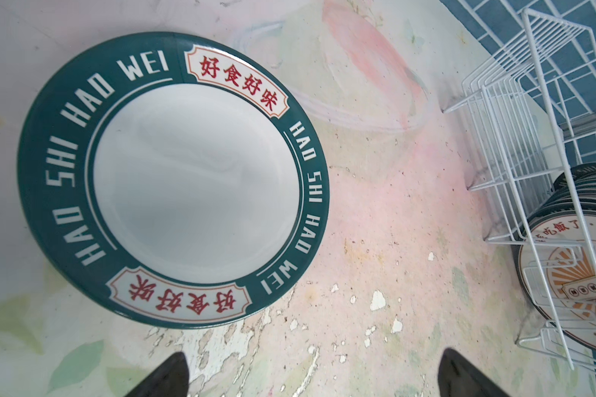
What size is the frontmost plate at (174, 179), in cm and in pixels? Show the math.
Physical size: about 17.5 cm
Edges: (122, 314), (224, 46)
Apparent size = sqrt((224 - 122)^2 + (314 - 46)^2) = 287 px
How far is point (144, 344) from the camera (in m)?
0.158
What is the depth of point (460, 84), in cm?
41.4
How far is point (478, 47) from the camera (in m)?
0.468
